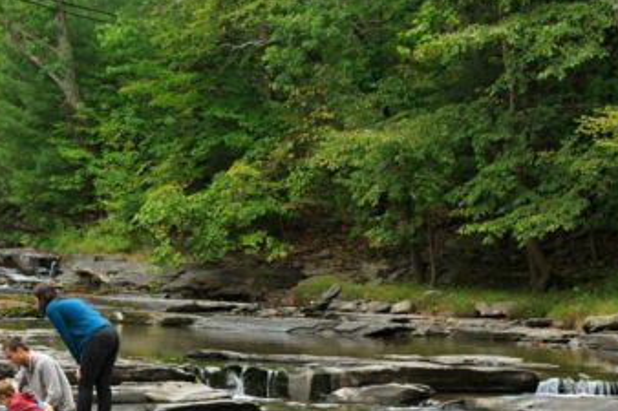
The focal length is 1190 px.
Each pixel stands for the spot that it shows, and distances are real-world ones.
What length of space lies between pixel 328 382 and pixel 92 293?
1782 cm

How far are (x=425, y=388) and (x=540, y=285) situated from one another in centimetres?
1303

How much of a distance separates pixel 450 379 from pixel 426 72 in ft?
50.1

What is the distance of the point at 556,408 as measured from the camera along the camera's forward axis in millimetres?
13517

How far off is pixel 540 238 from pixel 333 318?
207 inches

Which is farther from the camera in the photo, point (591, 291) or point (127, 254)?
point (127, 254)

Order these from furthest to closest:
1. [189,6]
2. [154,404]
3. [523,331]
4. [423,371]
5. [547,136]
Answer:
[189,6], [547,136], [523,331], [423,371], [154,404]

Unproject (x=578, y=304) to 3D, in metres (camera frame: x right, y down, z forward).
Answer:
(5.81, 2.14, 25.80)

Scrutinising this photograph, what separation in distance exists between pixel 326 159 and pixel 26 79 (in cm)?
1640

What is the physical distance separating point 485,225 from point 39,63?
20.5 m

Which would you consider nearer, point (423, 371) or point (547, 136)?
point (423, 371)

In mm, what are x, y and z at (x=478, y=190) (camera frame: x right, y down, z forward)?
(3778, -318, 26819)

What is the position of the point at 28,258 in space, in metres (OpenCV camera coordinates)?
(-8.63, 1.63, 36.21)

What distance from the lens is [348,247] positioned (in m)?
34.3

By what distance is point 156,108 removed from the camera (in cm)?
3962

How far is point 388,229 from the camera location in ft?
98.5

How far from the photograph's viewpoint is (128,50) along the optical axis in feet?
127

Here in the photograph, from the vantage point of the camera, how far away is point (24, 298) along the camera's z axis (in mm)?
27036

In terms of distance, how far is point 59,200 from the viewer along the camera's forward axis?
1611 inches

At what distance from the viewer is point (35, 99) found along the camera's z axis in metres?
41.3

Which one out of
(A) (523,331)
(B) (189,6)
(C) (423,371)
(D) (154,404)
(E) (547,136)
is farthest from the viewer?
(B) (189,6)

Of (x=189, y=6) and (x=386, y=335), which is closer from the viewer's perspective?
(x=386, y=335)

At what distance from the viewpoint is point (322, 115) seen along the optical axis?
3220 cm
